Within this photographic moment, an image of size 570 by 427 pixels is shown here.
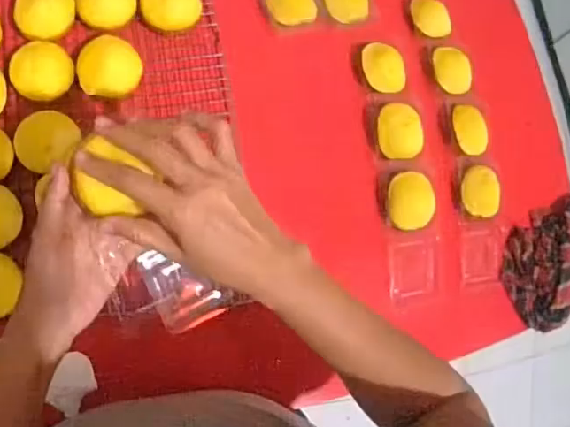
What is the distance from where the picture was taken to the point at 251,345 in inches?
22.36

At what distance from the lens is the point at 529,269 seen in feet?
2.366

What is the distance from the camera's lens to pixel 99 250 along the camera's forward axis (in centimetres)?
40.3

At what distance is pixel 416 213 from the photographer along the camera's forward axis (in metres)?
0.647

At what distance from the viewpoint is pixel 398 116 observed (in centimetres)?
64.3

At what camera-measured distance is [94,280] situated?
39.4 centimetres

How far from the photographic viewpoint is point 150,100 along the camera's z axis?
58.0 cm

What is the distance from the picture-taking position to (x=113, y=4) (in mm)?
553

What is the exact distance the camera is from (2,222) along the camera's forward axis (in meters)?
0.488

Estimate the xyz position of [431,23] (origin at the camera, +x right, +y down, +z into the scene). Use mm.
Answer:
(220, -250, 720)
